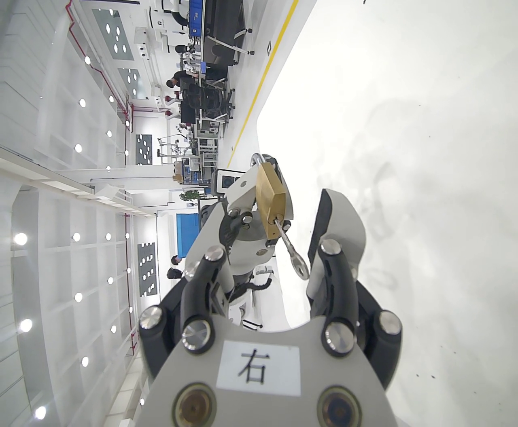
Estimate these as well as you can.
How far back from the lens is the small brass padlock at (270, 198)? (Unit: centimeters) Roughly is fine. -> 15 cm
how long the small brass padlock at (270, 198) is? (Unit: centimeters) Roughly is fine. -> 6 cm
